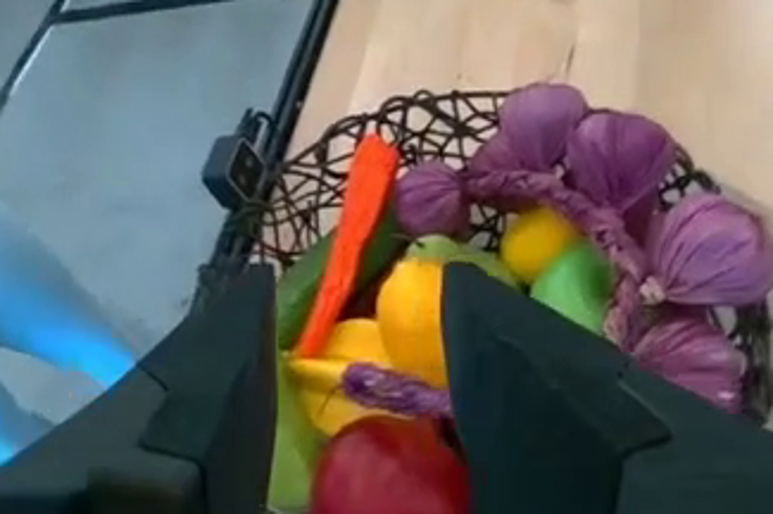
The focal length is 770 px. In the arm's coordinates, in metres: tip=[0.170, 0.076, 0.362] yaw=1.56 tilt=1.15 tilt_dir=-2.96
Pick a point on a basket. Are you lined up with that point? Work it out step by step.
Basket: pixel (752, 329)
Spot straight below the gripper: below the picture
Error right in the picture ≈ 0.095 m
Error up in the picture ≈ 0.114 m
Picture right, in the arm's axes = (cos(yaw), sin(yaw)) = (cos(1.56), sin(1.56)) = (0.011, 1.000)
Picture up, in the arm's axes = (-sin(yaw), cos(yaw)) = (-1.000, 0.011)
Move = error right · picture right + error up · picture up = 0.095 · (0.011, 1.000) + 0.114 · (-1.000, 0.011) = (-0.113, 0.096) m
New position = tip + move = (0.170, 0.076) + (-0.113, 0.096) = (0.057, 0.172) m
Length of the move = √((-0.113)² + 0.096²) = 0.148 m
Lined up (within 0.02 m)? 0.148 ≥ 0.02, so no
